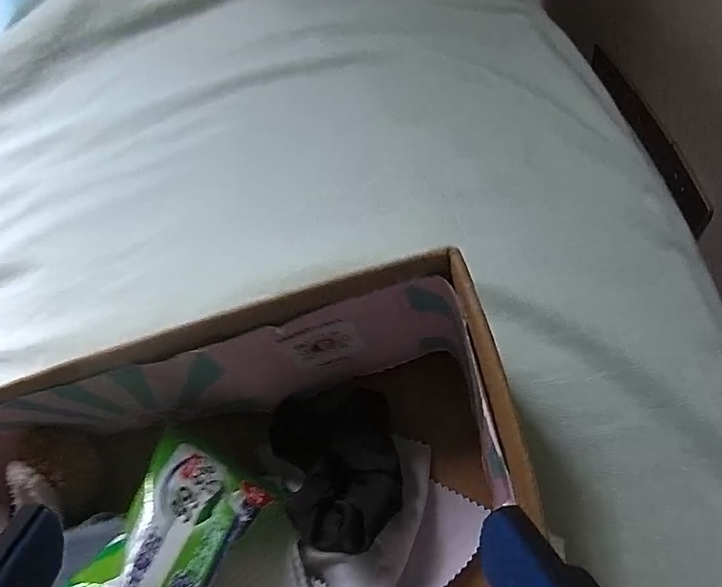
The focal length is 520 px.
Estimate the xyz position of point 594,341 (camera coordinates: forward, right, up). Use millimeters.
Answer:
(240, 118, -20)

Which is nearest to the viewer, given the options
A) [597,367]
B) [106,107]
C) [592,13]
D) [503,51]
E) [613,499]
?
[613,499]

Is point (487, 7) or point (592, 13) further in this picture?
point (592, 13)

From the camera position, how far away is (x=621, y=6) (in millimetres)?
448

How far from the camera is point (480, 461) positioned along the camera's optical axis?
8.86 inches

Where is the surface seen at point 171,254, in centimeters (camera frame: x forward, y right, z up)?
(31.8, -12.1, 2.7)

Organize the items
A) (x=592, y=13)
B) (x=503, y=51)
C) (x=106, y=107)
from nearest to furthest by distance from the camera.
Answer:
1. (x=503, y=51)
2. (x=106, y=107)
3. (x=592, y=13)

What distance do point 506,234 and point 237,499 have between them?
7.55 inches

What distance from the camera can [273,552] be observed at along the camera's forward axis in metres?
0.218

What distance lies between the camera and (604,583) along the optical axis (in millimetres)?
198

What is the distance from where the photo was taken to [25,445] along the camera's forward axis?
8.92 inches

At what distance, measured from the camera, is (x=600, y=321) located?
0.798ft

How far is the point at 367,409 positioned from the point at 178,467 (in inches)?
3.46

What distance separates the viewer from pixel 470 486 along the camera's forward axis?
22.3 cm

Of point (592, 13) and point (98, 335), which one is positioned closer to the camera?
point (98, 335)

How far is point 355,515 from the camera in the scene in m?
0.191

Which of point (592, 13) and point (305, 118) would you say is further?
point (592, 13)

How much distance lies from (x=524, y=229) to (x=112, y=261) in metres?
0.265

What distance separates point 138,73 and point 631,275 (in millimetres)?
406

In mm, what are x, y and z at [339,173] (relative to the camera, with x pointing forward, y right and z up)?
(312, -12, 74)

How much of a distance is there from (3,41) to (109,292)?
0.383 metres

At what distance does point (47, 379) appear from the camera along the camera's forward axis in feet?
0.621

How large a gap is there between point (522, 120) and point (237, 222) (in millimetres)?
190
